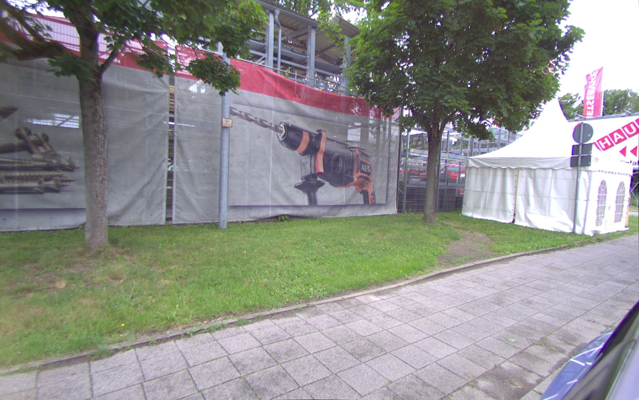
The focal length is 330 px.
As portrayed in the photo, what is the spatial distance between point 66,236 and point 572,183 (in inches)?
526

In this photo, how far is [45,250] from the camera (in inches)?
193

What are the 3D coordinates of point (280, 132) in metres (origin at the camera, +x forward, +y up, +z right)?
(9.26, 1.72, -0.98)

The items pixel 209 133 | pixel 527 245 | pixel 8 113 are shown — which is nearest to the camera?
pixel 8 113

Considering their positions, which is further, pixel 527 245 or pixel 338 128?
pixel 338 128

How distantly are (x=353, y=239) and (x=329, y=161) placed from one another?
3.80m

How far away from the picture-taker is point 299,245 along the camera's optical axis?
20.7 ft

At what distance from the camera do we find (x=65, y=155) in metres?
6.52

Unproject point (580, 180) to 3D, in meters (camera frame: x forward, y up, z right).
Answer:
(10.04, 0.47, 8.06)

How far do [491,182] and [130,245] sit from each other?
1195cm

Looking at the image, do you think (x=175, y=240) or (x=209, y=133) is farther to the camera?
(x=209, y=133)

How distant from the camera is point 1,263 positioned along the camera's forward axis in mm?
4252

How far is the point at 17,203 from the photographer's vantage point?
6162 mm

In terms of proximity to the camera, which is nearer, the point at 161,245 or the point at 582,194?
the point at 161,245

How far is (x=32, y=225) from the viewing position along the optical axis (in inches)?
248

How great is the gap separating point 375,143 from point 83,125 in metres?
8.56

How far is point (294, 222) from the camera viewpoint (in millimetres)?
8970

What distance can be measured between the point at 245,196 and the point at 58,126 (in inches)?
163

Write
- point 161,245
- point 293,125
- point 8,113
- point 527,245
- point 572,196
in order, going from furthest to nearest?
point 572,196
point 293,125
point 527,245
point 8,113
point 161,245

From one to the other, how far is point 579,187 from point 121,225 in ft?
41.4

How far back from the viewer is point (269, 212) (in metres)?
9.16

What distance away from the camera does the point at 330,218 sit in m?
9.96

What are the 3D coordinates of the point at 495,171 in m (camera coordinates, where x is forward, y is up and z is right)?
(12.34, 0.88, 6.71)
